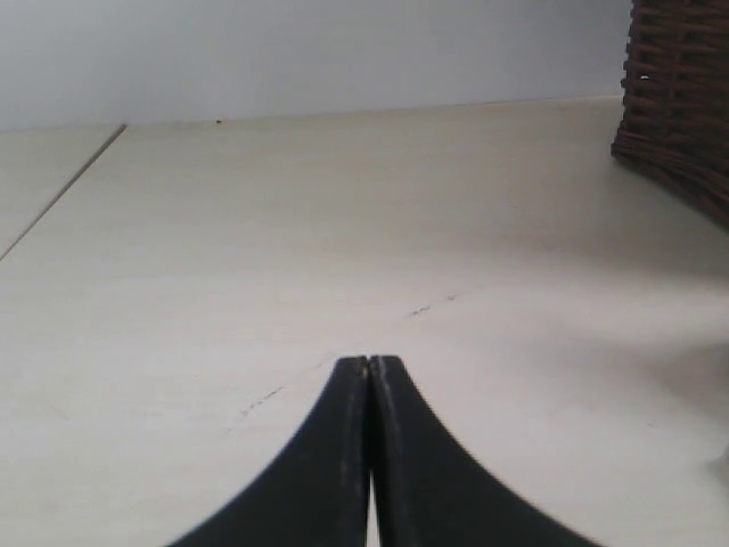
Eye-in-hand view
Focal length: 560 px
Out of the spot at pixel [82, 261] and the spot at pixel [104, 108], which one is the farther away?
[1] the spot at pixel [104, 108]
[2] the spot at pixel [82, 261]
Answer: [1]
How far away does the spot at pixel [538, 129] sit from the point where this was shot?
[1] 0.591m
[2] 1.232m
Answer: [1]
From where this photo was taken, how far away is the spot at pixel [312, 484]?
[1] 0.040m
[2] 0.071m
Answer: [2]
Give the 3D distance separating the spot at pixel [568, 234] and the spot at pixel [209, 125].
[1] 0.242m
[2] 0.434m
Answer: [2]
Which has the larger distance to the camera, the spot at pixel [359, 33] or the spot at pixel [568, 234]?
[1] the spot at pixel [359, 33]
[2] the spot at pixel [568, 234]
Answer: [1]
